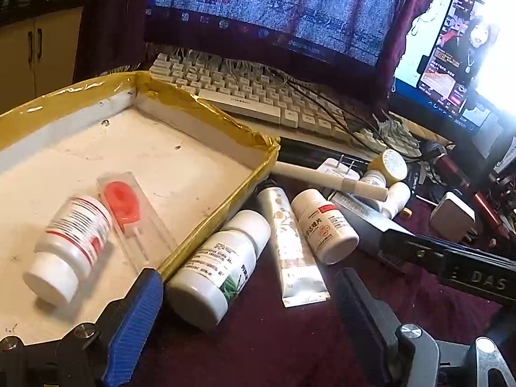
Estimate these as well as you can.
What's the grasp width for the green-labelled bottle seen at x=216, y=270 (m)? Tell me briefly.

About 0.032 meters across.

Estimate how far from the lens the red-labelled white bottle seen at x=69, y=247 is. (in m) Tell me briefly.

About 0.125 meters.

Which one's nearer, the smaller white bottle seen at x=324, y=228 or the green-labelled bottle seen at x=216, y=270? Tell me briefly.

It looks like the green-labelled bottle is nearer.

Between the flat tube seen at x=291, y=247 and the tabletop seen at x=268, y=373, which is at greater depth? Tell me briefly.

The flat tube is further.

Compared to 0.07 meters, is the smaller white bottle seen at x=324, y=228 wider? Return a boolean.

False

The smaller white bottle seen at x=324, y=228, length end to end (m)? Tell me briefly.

Best guess, 0.061 meters.

